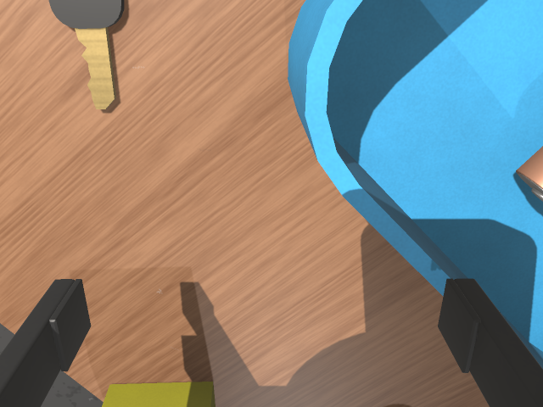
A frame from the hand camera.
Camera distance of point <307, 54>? 9.0 cm
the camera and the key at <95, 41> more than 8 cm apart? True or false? True
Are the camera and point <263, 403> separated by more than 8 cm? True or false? True
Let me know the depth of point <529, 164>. 13.3 cm
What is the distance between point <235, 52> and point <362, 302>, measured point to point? 9.6 cm
